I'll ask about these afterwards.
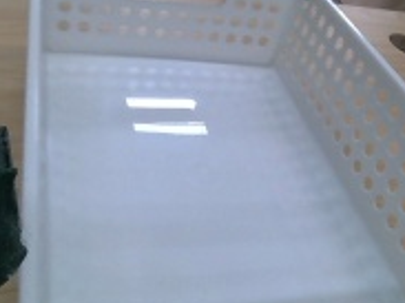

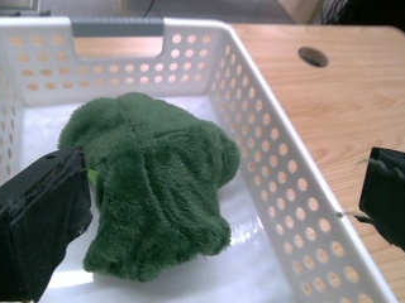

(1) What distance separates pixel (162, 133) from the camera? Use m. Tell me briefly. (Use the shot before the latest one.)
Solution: 0.326 meters.
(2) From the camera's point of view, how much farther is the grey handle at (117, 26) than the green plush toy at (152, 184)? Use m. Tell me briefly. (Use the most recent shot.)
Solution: Just about 0.075 meters.
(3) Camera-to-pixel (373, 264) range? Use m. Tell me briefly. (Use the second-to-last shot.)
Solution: Approximately 0.284 meters.
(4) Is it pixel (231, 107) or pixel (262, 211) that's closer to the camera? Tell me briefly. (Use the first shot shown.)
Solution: That's pixel (262, 211).
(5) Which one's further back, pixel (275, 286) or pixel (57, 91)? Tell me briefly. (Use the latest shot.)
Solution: It would be pixel (57, 91).
